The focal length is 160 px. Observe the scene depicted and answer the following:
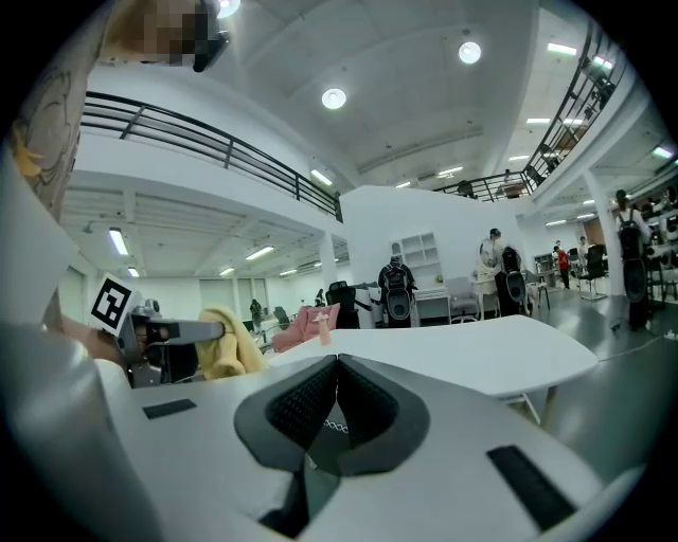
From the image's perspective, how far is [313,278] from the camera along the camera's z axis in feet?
21.275

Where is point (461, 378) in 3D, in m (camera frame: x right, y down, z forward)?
(0.325, 0.276, 0.317)

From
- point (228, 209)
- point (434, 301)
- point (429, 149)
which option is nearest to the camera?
point (228, 209)

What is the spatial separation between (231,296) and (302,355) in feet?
23.625

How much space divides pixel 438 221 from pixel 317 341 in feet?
11.257

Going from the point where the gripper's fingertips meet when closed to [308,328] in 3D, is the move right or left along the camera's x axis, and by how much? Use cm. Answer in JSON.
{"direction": "left", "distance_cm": 39.1}

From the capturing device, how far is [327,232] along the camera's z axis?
3.485 meters

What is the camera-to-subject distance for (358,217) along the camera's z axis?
13.033 ft

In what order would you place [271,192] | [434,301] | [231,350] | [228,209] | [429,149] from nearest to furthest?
1. [231,350]
2. [228,209]
3. [271,192]
4. [434,301]
5. [429,149]

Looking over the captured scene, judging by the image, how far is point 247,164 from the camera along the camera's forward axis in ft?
7.205

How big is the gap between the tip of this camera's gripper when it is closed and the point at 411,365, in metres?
0.510

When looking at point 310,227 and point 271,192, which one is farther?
point 310,227

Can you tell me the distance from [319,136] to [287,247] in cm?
349.2

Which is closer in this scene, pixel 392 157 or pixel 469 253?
pixel 469 253

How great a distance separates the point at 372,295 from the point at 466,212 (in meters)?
2.719

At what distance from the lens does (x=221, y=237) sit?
3135 mm

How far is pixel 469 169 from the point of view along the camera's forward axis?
5.481 meters

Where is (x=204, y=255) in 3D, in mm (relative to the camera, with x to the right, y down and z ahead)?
(-3922, -557, 3890)

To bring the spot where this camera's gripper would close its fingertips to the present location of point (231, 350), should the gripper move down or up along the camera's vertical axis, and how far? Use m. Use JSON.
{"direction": "down", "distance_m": 0.054}

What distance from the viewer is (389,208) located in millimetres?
3539

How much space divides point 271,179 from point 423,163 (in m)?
6.621

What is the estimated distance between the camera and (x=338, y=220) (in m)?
4.276

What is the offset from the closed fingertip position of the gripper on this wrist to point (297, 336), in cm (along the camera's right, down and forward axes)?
(-51.5, 72.5, 180.6)

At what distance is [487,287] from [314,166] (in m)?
6.287

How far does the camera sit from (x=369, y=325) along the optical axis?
272.6 cm

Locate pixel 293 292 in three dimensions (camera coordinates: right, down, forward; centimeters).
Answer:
(-196.3, 80.3, 687.9)

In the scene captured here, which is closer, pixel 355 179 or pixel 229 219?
pixel 229 219
